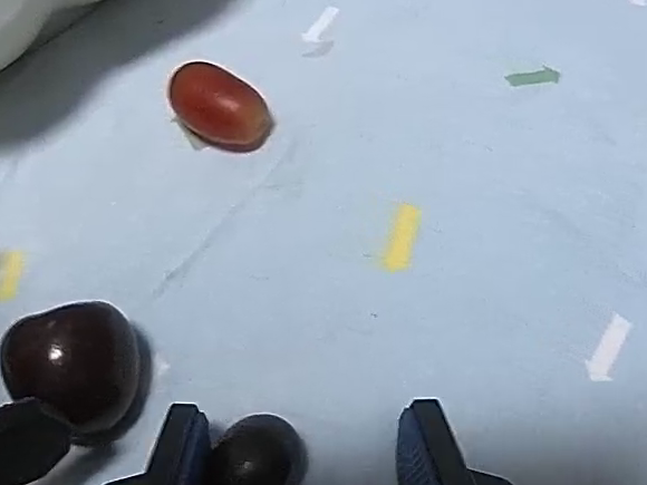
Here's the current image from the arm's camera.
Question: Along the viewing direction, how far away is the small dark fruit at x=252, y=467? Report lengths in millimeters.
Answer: ~115 millimeters

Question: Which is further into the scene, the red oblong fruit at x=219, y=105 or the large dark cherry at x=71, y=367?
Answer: the red oblong fruit

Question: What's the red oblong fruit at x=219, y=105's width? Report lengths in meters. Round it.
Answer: ~0.02 meters

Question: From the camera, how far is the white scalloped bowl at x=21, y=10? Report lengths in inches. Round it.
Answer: ~6 inches

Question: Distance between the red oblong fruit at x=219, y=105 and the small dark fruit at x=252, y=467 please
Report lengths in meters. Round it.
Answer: ~0.09 meters

